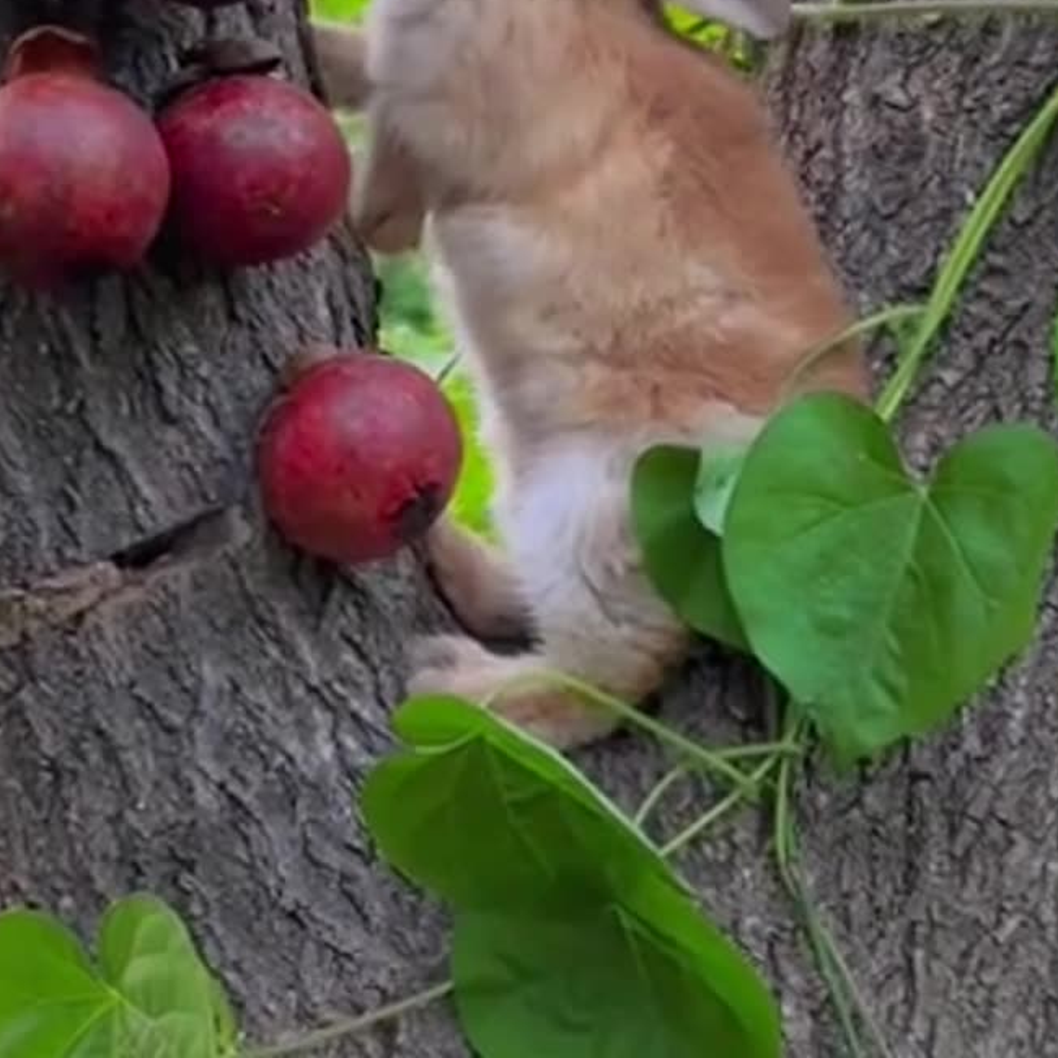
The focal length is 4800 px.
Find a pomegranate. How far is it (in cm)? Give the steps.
Location: (54, 167)
Edge pixels: (36, 26), (72, 277)
Span in pixels = √((72 - 36)² + (277 - 26)²) = 254 px
Real span ≈ 7.7 cm
Distance = focal length · real span / span in pixels = 4800 · 7.7 / 254 = 145.5 cm
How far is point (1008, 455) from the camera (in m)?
1.57
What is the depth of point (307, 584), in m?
1.62
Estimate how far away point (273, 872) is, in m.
1.61
